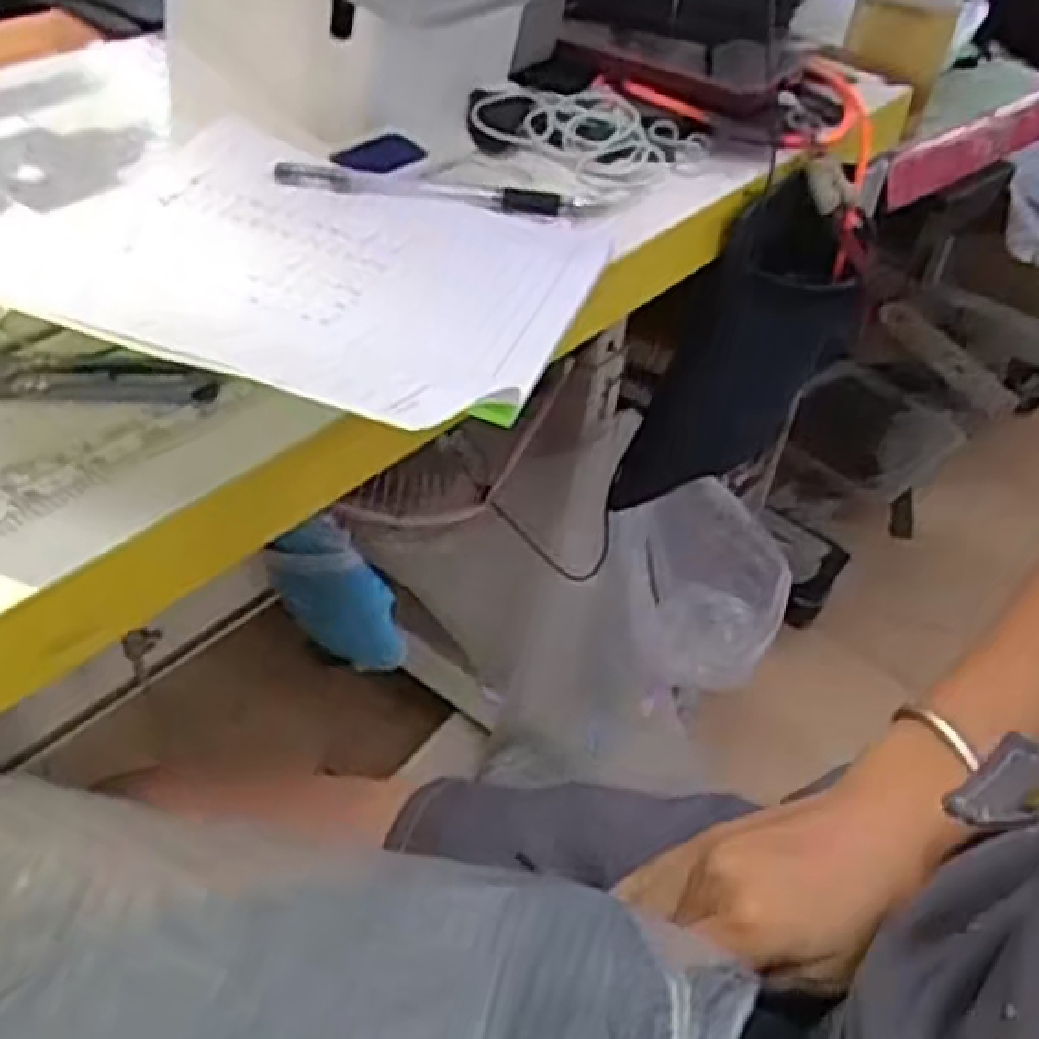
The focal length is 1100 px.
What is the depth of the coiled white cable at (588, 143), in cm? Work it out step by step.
Edge pixels: (478, 89), (682, 169)
True size ≈ 12.2 cm
Size in pixels = √((682 − 478)² + (169 − 89)²) = 219 px
Distance = focal length × true size ÷ size in pixels = 1100 × 12.2 ÷ 219 = 61.3 cm
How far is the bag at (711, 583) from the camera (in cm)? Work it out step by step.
Edge pixels: (701, 478), (700, 690)
True size ≈ 17.4 cm
Size in pixels = √((701 − 700)² + (690 − 478)²) = 212 px
Distance = focal length × true size ÷ size in pixels = 1100 × 17.4 ÷ 212 = 90.3 cm
